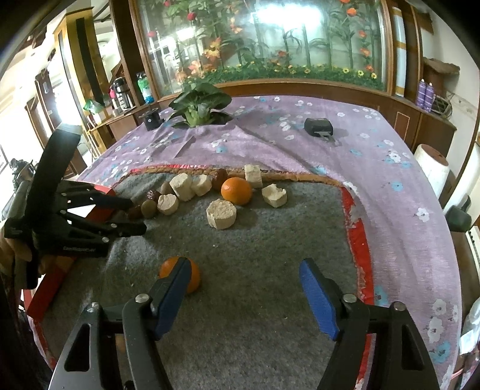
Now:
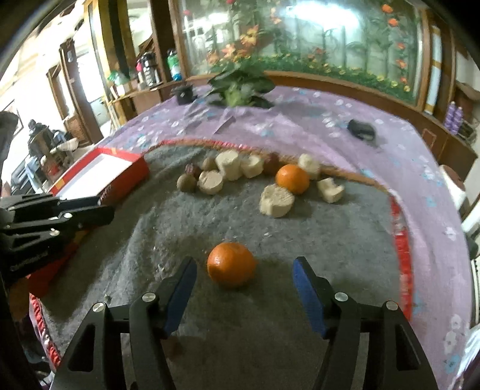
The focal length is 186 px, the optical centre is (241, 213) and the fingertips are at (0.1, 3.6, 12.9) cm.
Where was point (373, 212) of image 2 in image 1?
[323, 209]
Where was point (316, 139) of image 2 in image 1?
[266, 146]
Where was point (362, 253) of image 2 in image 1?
[309, 252]
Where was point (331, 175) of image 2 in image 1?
[277, 180]
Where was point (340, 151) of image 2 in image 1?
[292, 154]
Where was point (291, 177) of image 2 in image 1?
[231, 190]
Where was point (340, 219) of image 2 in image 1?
[286, 221]
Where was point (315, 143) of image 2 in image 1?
[265, 151]
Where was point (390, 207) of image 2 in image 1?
[342, 201]
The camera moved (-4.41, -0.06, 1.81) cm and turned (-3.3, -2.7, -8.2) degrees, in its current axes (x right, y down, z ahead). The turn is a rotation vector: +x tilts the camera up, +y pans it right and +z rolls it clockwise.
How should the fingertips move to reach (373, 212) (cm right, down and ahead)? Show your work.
Same point in image 1: (323, 209)
Lens distortion: too large to triangulate
Depth by eye ≈ 15.6 cm
Right of the camera ≈ 13.6 cm
Down from the camera ≈ -0.1 cm
Offset = (right, down, depth) - fingertips = (13.6, -0.1, 15.6) - (0.1, 3.6, 12.9) = (13.5, -3.7, 2.7) cm
Between the fingers? no
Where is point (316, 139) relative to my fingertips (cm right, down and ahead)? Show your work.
Same point in image 1: (266, 146)
Lens distortion: too large to triangulate
Depth by eye ≈ 24.2 cm
Right of the camera ≈ 11.0 cm
Down from the camera ≈ -10.9 cm
Offset = (right, down, depth) - fingertips = (11.0, -10.9, 24.2) - (0.1, 3.6, 12.9) = (10.9, -14.5, 11.3) cm
Between the fingers? no
